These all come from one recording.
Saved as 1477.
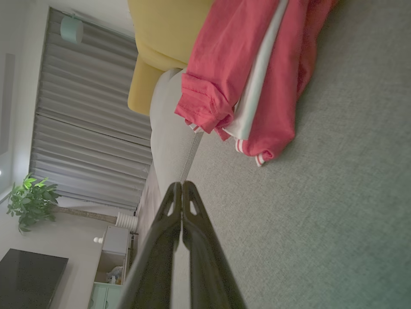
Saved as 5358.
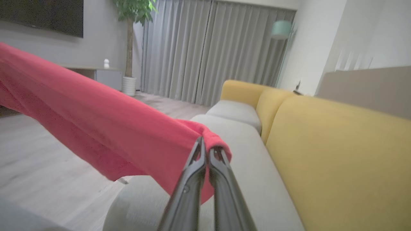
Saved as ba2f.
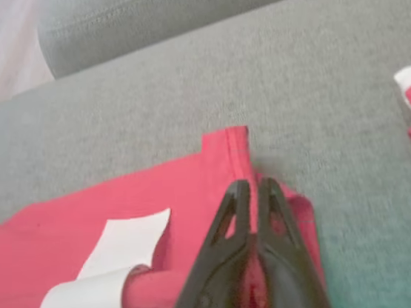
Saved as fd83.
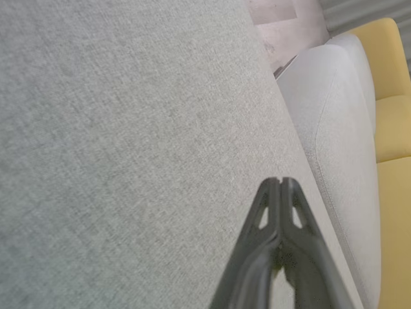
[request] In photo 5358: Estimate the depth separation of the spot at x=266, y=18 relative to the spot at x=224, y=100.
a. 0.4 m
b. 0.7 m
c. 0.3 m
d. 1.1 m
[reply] a.
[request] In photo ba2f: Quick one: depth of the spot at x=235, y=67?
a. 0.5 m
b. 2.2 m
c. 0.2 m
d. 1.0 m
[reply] c.
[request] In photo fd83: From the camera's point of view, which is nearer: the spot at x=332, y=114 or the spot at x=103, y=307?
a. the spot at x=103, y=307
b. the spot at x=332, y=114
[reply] a.
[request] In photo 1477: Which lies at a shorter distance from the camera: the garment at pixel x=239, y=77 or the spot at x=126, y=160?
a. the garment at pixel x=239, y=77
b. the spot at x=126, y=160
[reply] a.
